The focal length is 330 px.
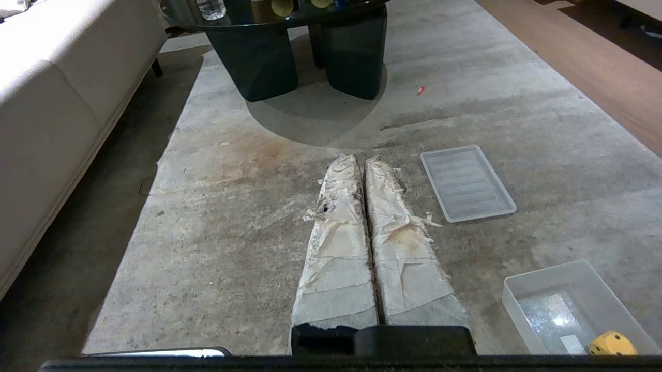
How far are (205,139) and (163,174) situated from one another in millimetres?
208

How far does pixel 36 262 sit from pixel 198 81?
39.90 inches

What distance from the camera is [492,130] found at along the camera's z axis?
1.10m

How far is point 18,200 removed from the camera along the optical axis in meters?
0.80

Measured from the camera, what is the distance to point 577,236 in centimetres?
80.6

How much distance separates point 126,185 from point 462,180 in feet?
3.65

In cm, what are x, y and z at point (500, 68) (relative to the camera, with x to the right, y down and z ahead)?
(68.5, -49.1, 134.6)

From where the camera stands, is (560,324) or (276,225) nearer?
(560,324)

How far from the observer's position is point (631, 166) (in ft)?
3.06

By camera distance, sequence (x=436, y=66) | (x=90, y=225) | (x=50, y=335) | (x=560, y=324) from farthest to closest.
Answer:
1. (x=436, y=66)
2. (x=90, y=225)
3. (x=50, y=335)
4. (x=560, y=324)

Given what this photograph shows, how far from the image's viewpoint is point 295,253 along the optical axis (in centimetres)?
87.7

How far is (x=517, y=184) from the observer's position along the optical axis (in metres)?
0.93

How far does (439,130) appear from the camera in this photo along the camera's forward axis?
1.13 meters

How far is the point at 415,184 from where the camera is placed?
3.214 feet

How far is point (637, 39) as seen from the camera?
137.7 centimetres

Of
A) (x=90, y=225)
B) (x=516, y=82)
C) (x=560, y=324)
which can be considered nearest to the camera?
(x=560, y=324)

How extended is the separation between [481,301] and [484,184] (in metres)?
0.35

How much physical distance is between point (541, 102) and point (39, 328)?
1.64 meters

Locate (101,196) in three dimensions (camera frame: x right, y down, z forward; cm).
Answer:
(-79.1, 2.0, 114.7)

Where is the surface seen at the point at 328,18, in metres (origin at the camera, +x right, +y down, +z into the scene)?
(-0.009, -0.490, 0.950)

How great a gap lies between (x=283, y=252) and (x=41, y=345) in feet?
2.01

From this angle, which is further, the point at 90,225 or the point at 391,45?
the point at 391,45

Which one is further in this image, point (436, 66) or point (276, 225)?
point (436, 66)
